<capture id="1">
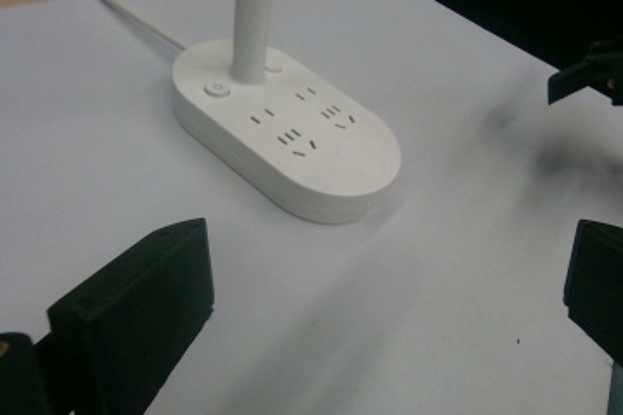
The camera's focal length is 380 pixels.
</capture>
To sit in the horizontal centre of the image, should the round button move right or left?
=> Right
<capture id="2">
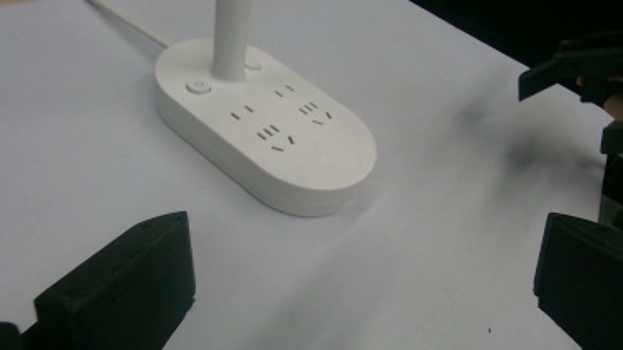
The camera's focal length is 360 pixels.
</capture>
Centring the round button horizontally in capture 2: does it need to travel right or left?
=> Right
